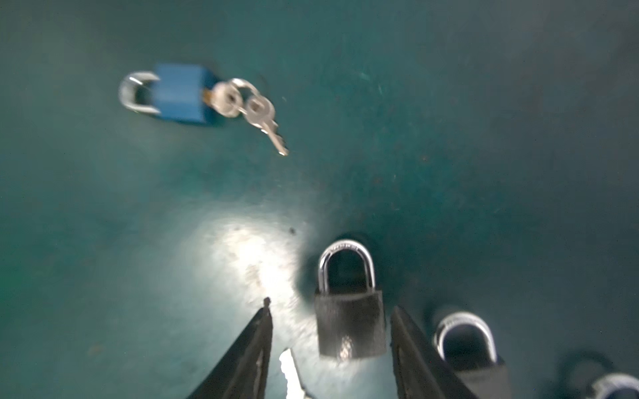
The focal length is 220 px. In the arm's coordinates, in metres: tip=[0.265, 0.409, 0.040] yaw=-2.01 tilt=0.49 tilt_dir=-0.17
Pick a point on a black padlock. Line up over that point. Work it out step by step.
Black padlock: pixel (351, 322)
Spot straight below the gripper: (331, 309)
Gap right in the picture ≈ 0.009 m
Gap up in the picture ≈ -0.005 m
Picture right, in the arm's axes = (cos(yaw), sin(yaw)) = (cos(-2.01), sin(-2.01)) = (-0.425, -0.905)
Picture up, in the arm's axes = (-sin(yaw), cos(yaw)) = (0.905, -0.425)
Move = gap right × picture right + gap up × picture up = 0.009 × (-0.425, -0.905) + (-0.005) × (0.905, -0.425) = (-0.008, -0.006) m
New position = tip + move = (0.265, 0.409) + (-0.008, -0.006) = (0.257, 0.403) m
Length of the move = √((-0.008)² + (-0.006)²) = 0.010 m
Already lined up (within 0.02 m)? 0.010 < 0.02, so yes
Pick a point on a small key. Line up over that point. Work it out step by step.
Small key: pixel (260, 110)
Spot straight below the gripper: (331, 309)
Gap right in the picture ≈ -0.035 m
Gap up in the picture ≈ 0.089 m
Picture right, in the arm's axes = (cos(yaw), sin(yaw)) = (cos(-2.01), sin(-2.01)) = (-0.425, -0.905)
Picture up, in the arm's axes = (-sin(yaw), cos(yaw)) = (0.905, -0.425)
Move = gap right × picture right + gap up × picture up = -0.035 × (-0.425, -0.905) + 0.089 × (0.905, -0.425) = (0.095, -0.006) m
New position = tip + move = (0.265, 0.409) + (0.095, -0.006) = (0.360, 0.403) m
Length of the move = √(0.095² + (-0.006)²) = 0.095 m
Already lined up (within 0.02 m)? 0.095 ≥ 0.02, so no
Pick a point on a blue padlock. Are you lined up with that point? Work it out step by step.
Blue padlock: pixel (180, 82)
Spot straight below the gripper: (331, 309)
Gap right in the picture ≈ -0.071 m
Gap up in the picture ≈ 0.100 m
Picture right, in the arm's axes = (cos(yaw), sin(yaw)) = (cos(-2.01), sin(-2.01)) = (-0.425, -0.905)
Picture up, in the arm's axes = (-sin(yaw), cos(yaw)) = (0.905, -0.425)
Move = gap right × picture right + gap up × picture up = -0.071 × (-0.425, -0.905) + 0.100 × (0.905, -0.425) = (0.121, 0.022) m
New position = tip + move = (0.265, 0.409) + (0.121, 0.022) = (0.386, 0.431) m
Length of the move = √(0.121² + 0.022²) = 0.123 m
Lined up (within 0.02 m)? 0.123 ≥ 0.02, so no
